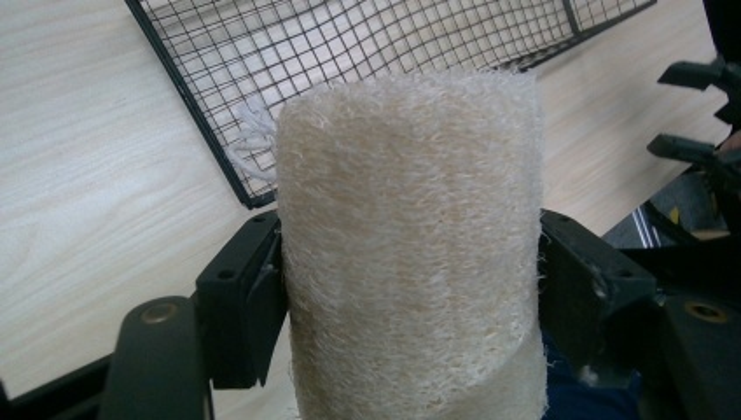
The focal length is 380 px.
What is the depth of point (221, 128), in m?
0.265
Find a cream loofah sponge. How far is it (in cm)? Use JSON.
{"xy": [411, 254], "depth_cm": 6.7}
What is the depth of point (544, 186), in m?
0.377
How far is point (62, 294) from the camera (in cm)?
23.6
